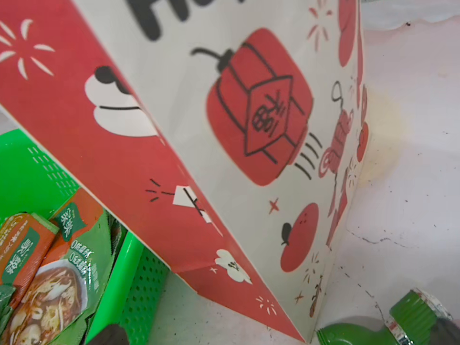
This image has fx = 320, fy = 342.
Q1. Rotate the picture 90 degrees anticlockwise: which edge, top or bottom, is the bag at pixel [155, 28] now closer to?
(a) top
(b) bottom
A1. b

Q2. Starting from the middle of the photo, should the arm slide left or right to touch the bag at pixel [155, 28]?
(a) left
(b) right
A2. a

